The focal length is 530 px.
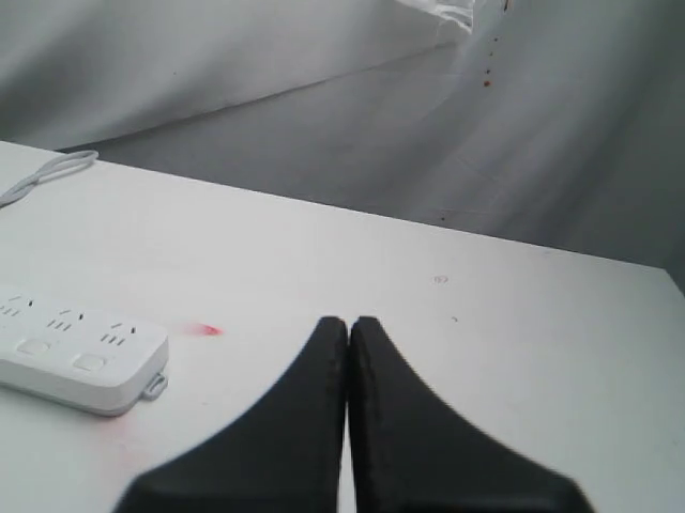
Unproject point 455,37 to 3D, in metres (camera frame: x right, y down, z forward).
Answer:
(0.179, -0.311, 0.837)

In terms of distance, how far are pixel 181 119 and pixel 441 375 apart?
70.6cm

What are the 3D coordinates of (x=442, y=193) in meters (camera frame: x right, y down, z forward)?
(0.184, -0.074, 0.963)

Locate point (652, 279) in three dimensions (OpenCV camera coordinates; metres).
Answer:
(0.373, 0.054, 0.640)

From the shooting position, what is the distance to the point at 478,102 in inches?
34.68

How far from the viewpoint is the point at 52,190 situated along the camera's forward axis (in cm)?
62.5

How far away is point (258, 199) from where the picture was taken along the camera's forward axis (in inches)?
27.03

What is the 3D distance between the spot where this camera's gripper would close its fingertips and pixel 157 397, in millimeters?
292

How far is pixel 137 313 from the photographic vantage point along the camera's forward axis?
0.451 m

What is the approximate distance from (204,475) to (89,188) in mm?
661

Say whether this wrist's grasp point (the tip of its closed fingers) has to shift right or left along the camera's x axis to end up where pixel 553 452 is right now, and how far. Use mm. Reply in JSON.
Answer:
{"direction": "right", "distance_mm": 150}

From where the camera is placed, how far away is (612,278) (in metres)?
0.630

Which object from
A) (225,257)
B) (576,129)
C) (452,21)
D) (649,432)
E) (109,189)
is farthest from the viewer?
(576,129)

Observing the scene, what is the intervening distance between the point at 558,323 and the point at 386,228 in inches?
9.04

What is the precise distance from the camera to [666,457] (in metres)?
0.392

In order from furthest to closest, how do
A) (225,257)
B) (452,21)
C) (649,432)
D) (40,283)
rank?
(452,21)
(225,257)
(40,283)
(649,432)

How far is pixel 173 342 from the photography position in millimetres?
425

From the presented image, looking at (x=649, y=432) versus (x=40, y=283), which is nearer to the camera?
(x=649, y=432)

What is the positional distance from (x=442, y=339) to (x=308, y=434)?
42.8cm

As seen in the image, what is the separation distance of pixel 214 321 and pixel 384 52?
57.4 cm

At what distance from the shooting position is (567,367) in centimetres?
47.1

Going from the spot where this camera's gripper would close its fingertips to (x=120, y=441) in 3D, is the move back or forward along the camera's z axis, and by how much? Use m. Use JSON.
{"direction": "forward", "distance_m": 0.216}

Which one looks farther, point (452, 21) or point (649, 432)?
point (452, 21)

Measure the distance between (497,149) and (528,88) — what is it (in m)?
0.109

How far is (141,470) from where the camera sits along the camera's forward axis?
0.321 metres

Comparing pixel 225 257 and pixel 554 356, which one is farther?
pixel 225 257

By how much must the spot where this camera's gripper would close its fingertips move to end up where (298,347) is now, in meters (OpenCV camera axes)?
(-0.038, 0.061, 0.320)
